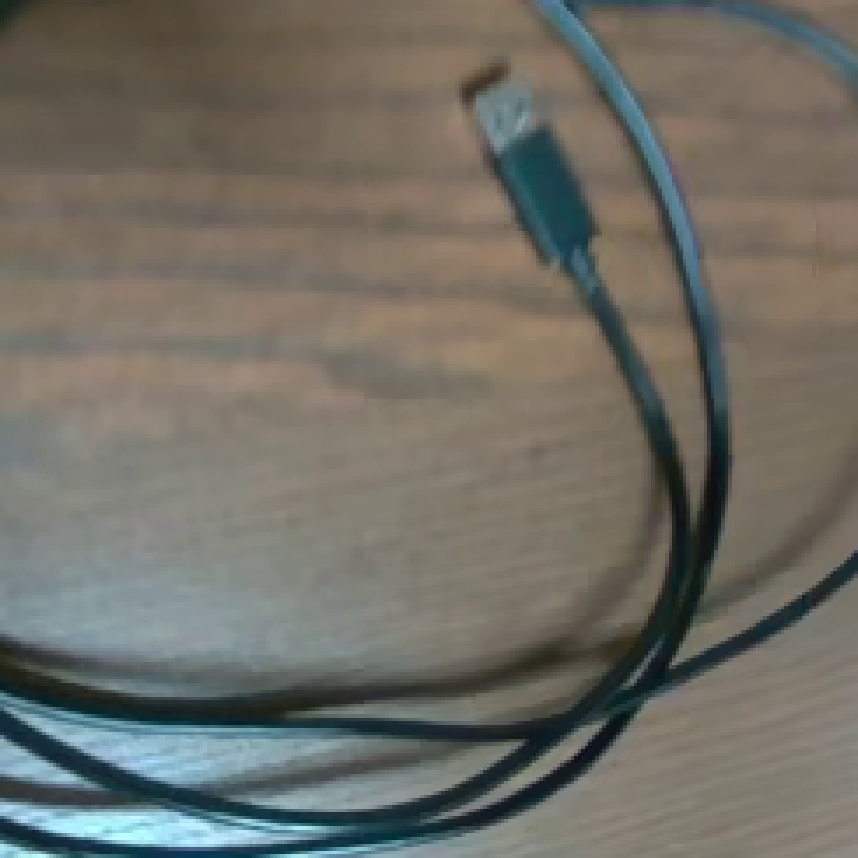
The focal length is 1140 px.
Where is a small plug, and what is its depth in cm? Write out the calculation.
Location: (530, 162)
Opposite edges: (490, 76), (577, 259)
Apparent span = sqrt((577 - 490)^2 + (259 - 76)^2) = 203 px
Actual span ≈ 4.3 cm
Distance = focal length * actual span / apparent span = 1140 * 4.3 / 203 = 24.1 cm
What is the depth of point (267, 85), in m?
0.231
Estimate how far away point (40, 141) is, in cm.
21.7
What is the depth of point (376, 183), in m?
0.242
